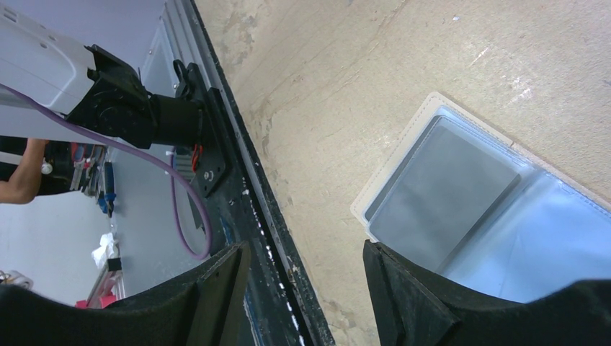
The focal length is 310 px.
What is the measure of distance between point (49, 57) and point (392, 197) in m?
0.315

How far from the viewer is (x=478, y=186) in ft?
0.586

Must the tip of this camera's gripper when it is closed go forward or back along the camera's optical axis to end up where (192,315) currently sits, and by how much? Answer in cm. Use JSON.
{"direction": "back", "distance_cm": 7.5}

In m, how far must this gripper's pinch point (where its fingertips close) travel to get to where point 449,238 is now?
0.094

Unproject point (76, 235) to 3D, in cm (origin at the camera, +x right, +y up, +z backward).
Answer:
(-184.1, -45.2, -241.8)

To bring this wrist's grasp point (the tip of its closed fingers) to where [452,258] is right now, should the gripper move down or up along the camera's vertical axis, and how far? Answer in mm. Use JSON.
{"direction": "down", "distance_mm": 22}

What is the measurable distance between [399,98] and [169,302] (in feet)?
0.641

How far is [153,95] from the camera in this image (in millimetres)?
379

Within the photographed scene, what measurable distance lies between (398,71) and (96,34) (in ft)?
1.953

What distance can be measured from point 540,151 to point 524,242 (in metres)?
0.048

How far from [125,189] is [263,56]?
0.524 m

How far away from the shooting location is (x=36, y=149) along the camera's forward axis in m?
1.284

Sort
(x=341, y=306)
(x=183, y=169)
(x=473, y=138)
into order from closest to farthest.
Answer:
(x=473, y=138) → (x=341, y=306) → (x=183, y=169)

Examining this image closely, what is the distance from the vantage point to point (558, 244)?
14.8 centimetres

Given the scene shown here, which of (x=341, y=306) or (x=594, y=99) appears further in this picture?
(x=341, y=306)

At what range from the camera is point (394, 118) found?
221mm

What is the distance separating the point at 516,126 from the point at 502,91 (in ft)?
0.071

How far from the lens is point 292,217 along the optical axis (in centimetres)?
29.8

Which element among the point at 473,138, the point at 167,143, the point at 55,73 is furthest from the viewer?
the point at 167,143

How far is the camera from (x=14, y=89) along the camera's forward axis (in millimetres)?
275

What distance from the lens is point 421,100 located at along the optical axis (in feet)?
0.680

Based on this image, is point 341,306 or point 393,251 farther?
point 341,306

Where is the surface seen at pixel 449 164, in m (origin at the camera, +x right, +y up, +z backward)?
(0.085, 0.008, -0.191)

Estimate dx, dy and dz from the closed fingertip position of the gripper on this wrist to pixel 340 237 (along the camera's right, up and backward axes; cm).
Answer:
(2.6, -2.3, -10.7)

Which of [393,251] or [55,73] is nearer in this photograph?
[393,251]

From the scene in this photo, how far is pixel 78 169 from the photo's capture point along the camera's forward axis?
1403mm

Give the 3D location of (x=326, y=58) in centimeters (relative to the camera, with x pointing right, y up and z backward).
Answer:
(1.3, 10.4, -27.3)
